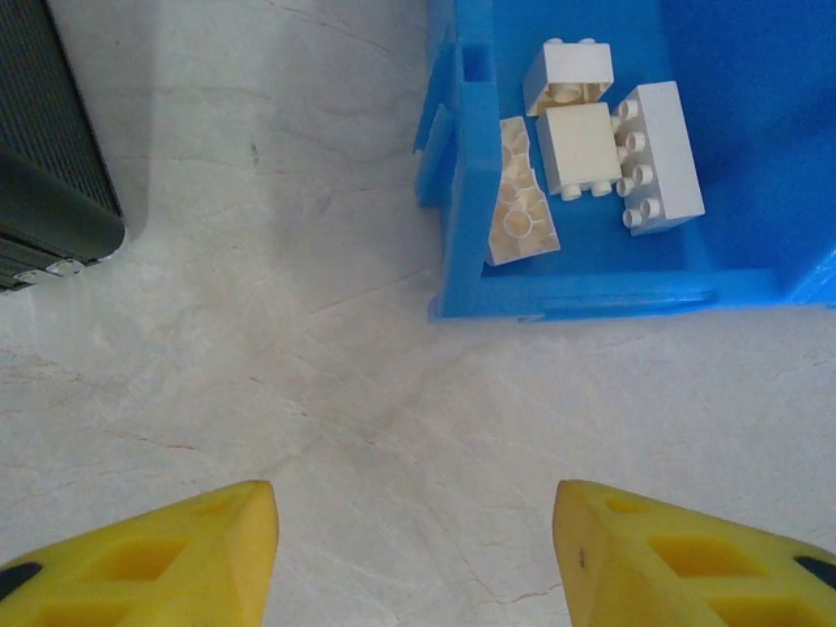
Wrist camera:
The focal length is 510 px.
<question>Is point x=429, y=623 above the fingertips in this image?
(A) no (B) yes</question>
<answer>A</answer>
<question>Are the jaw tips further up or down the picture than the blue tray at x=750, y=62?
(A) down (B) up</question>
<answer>A</answer>
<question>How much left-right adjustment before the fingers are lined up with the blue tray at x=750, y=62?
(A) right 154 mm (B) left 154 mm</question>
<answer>A</answer>
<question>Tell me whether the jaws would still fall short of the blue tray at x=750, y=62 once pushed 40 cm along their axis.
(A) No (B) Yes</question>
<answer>A</answer>
